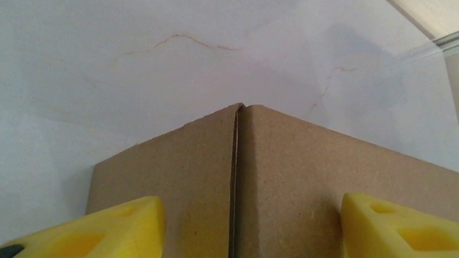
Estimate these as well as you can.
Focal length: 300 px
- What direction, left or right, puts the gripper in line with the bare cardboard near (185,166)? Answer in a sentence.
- For alignment with the bare cardboard near (185,166), the direction of travel is left.
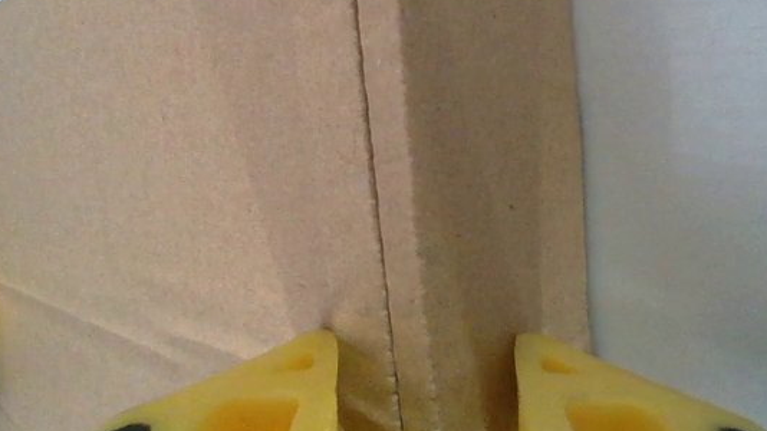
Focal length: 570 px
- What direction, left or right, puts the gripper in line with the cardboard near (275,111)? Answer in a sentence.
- For alignment with the cardboard near (275,111), the direction of travel is left.
